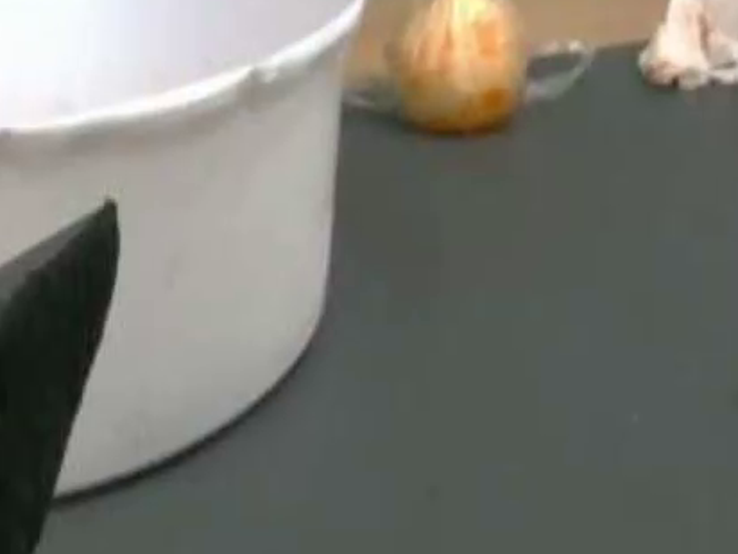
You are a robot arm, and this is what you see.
Relative to the camera, the bowl @ (9, 151) sits at a depth of 8.1 inches.
The camera sees the spot at (463, 547) at a depth of 9.3 inches.
Along the camera's viewing axis, the spot at (540, 323) is 12.6 inches out.
Ranking the spot at (217, 533) and the spot at (522, 257) by depth, the farther comes out as the spot at (522, 257).
The camera is separated from the spot at (94, 524) by 9.9 inches.
By my estimate, the spot at (626, 121) is 18.7 inches from the camera.
The distance between the lens and the spot at (660, 535) is 9.3 inches.
Straight-line distance, the bowl @ (9, 151) to the spot at (522, 257): 8.5 inches.
